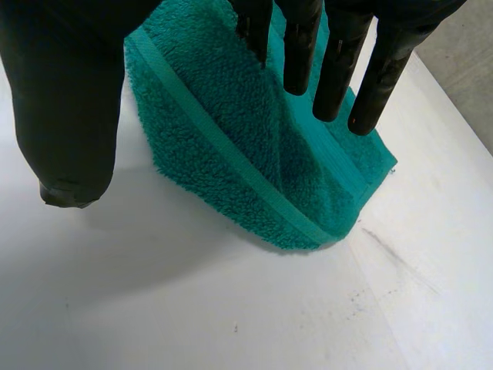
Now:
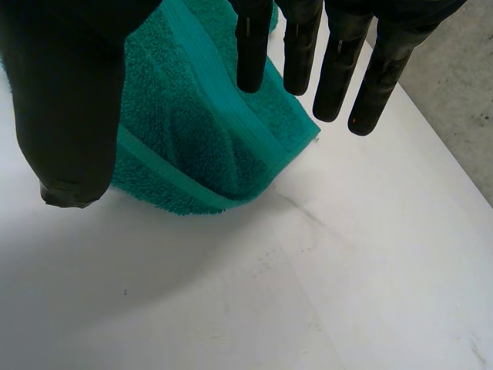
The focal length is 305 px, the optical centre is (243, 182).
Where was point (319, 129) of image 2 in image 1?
[396, 161]
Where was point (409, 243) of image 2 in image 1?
[489, 289]
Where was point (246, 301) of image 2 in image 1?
[342, 345]
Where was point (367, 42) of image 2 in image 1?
[429, 65]
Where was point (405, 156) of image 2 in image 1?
[476, 190]
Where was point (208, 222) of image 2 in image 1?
[304, 257]
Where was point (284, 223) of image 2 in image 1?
[371, 260]
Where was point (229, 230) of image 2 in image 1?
[322, 267]
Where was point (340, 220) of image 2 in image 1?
[421, 260]
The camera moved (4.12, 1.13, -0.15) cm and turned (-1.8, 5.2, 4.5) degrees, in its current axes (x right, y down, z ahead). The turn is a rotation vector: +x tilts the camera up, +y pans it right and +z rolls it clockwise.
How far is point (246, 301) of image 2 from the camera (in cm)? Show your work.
Same point in image 1: (342, 345)
Lens distortion: small
Corrected for the turn = (342, 345) rotated by (1.8, -5.2, -4.5) degrees = (322, 322)
Shift in x = 322 − 246 = 76 px
Pixels from centre = 322 − 243 = 79 px
Depth = (focal length × move right − pixels from centre × move ahead) ÷ shift = (305 × 4.12 − 79 × (-0.15)) ÷ 76 = (1256.6 − (-11.85)) ÷ 76 = 1268.45 ÷ 76 = 16.7 cm
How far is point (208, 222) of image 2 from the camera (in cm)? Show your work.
Same point in image 1: (304, 257)
Lens distortion: small
Corrected for the turn = (304, 257) rotated by (1.8, -5.2, -4.5) degrees = (281, 242)
Shift in x = 281 − 208 = 73 px
Pixels from centre = 281 − 243 = 38 px
Depth = (focal length × move right − pixels from centre × move ahead) ÷ shift = (305 × 4.12 − 38 × (-0.15)) ÷ 73 = (1256.6 − (-5.7)) ÷ 73 = 1262.3 ÷ 73 = 17.3 cm
